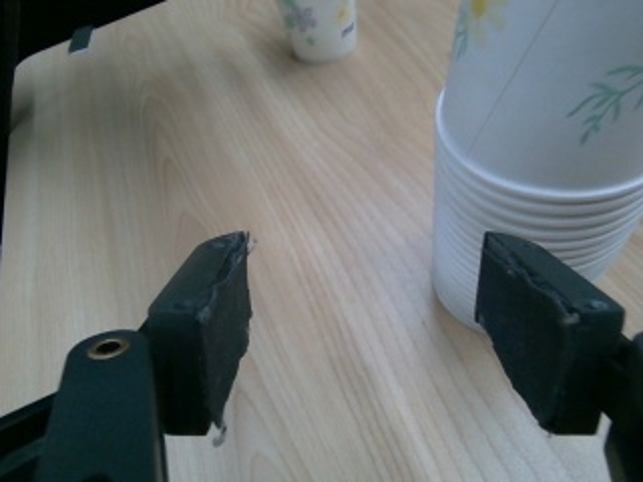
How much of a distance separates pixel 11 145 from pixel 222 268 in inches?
15.29

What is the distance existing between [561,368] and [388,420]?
0.13 meters

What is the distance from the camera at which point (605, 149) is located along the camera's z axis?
0.11 m

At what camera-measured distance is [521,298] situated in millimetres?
81

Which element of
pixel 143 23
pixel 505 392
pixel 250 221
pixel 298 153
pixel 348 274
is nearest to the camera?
pixel 505 392

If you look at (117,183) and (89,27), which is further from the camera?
(89,27)

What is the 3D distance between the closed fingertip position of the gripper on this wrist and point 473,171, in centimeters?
4.6

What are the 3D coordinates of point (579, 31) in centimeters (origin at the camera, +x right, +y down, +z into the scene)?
(5.3, -4.3, 8.8)

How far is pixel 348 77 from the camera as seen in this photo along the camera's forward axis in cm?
33.6

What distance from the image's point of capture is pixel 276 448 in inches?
7.53

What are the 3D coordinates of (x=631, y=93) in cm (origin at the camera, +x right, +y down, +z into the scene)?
(6.9, -3.3, 9.5)

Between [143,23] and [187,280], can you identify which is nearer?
[187,280]

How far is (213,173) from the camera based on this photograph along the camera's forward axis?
0.30 meters

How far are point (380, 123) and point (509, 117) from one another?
7.64 inches

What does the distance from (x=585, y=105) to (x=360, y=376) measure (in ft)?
0.48

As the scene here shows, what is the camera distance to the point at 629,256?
0.685 ft

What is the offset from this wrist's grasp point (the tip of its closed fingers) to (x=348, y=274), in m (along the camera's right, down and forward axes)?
(0.004, 0.011, 0.123)

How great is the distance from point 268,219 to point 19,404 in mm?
164

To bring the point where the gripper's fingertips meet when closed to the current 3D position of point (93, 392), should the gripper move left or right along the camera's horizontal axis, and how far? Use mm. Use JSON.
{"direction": "left", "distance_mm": 41}

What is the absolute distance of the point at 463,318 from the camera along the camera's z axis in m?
0.20

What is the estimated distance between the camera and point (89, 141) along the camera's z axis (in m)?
0.35

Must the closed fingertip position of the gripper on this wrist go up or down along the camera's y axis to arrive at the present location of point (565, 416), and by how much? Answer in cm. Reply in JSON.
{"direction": "down", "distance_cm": 2.3}

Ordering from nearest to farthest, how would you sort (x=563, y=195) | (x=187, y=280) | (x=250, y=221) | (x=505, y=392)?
(x=187, y=280)
(x=563, y=195)
(x=505, y=392)
(x=250, y=221)

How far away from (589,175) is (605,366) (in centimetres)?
6.3

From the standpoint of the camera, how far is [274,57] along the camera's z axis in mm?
373

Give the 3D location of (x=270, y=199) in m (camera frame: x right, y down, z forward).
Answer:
(-0.032, -0.026, 0.278)

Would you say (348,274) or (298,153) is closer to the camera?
(348,274)
